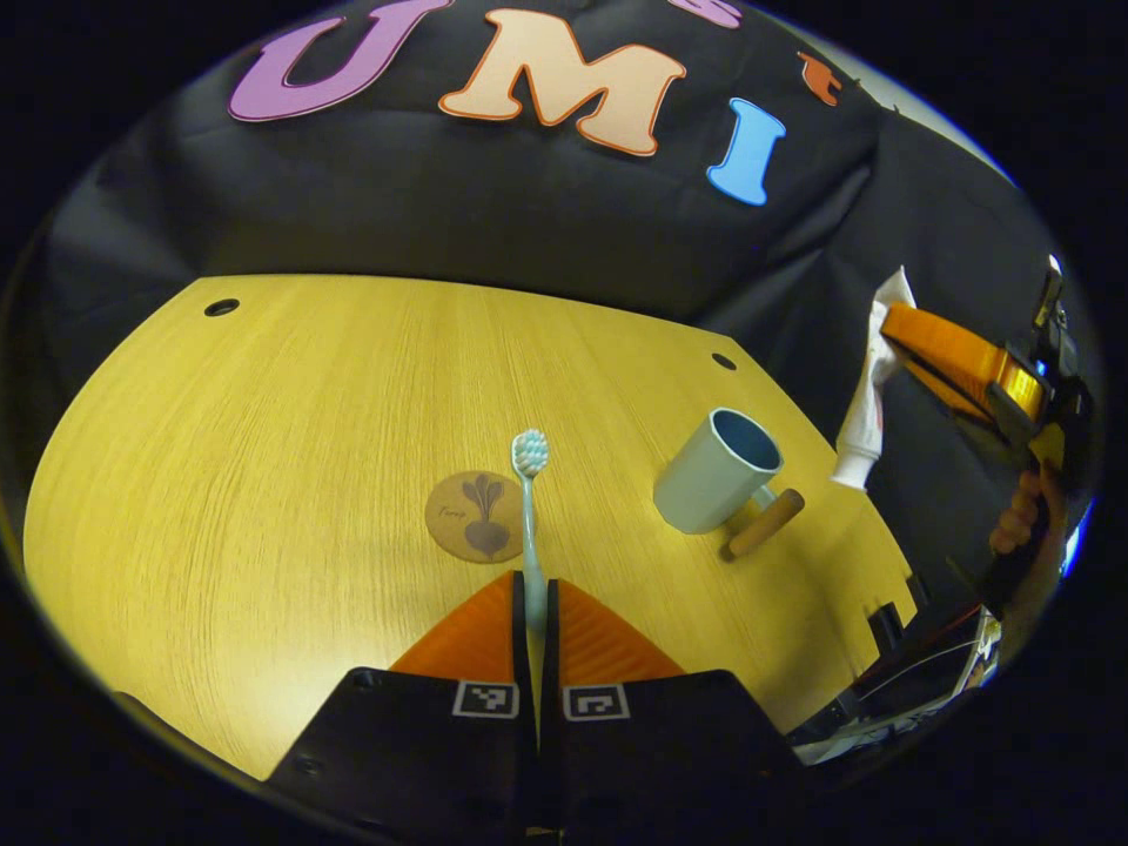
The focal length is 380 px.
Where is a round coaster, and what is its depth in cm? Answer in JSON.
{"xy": [475, 517], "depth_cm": 25.9}
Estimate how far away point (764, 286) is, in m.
0.693
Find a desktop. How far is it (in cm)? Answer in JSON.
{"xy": [261, 469], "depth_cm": 22.6}
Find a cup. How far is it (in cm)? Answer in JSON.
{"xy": [718, 469], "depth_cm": 25.7}
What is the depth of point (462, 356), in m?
0.423
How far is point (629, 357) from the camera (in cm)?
54.5
